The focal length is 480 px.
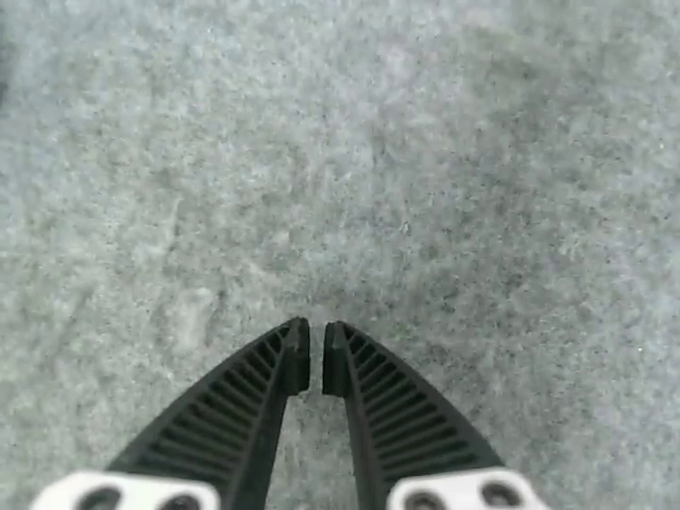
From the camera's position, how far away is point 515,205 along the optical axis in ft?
0.47

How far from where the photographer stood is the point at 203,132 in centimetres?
14.2

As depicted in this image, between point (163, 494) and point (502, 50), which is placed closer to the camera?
point (163, 494)

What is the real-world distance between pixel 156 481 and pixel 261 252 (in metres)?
0.07

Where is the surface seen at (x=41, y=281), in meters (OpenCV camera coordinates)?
(-0.087, 0.007, 0.135)

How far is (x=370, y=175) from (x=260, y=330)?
56 mm

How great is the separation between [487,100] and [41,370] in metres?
0.15

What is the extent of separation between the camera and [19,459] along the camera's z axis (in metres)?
0.13

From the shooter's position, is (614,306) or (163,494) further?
(614,306)

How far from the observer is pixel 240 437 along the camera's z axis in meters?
0.09

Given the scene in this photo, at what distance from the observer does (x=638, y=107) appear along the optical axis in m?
0.15

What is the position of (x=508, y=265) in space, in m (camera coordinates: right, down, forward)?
(0.047, 0.003, 0.142)

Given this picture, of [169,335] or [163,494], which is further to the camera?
[169,335]

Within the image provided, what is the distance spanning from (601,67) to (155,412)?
0.17m

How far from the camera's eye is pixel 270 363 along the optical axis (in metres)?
0.12

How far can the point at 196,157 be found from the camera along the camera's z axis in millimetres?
141

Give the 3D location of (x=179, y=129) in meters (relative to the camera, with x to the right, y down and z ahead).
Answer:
(-0.051, -0.037, 0.142)

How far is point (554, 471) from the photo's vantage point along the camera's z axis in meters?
0.14

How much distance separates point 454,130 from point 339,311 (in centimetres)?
6.5

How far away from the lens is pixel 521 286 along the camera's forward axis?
0.14m
